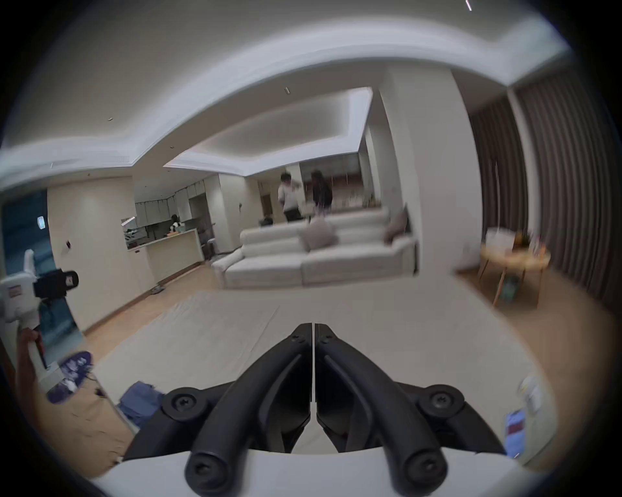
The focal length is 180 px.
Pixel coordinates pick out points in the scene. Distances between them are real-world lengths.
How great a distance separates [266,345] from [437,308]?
2.540 ft

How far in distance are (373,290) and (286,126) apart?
11.991ft

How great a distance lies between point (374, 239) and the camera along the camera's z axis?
7.699ft

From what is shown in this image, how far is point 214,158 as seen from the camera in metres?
3.991

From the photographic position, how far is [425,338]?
0.554m

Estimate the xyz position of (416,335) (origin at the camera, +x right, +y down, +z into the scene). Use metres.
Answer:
(0.404, 0.333, 0.583)

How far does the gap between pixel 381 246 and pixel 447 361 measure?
1.830m

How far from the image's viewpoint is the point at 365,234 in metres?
2.407

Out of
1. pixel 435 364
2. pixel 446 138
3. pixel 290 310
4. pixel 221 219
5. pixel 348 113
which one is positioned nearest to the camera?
pixel 435 364

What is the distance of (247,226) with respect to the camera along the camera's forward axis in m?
6.066

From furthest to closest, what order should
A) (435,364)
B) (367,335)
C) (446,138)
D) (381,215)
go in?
1. (381,215)
2. (446,138)
3. (367,335)
4. (435,364)

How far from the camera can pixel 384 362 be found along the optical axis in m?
0.509

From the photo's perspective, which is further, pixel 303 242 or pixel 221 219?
pixel 221 219

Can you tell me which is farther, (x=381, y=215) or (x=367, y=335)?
(x=381, y=215)

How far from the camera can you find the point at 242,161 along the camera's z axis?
16.610 feet

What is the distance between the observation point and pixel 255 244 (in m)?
2.849

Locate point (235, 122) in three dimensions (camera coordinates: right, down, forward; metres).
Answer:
(-1.074, -1.794, 2.077)

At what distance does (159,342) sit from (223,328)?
0.408m

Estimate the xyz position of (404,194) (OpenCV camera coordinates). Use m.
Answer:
(1.131, -0.655, 1.990)

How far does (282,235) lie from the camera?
2.737 meters

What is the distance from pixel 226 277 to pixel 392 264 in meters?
2.158

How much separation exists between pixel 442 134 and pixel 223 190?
523.5cm

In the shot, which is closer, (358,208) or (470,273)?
(470,273)
